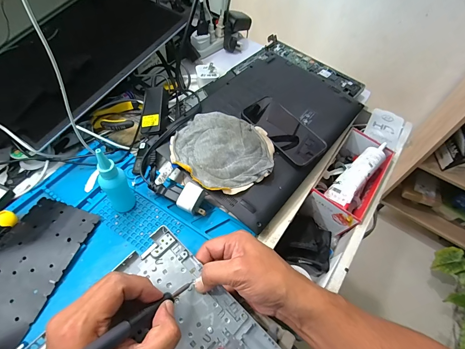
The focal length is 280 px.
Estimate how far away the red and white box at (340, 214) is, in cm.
51.6
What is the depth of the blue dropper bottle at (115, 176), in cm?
37.9
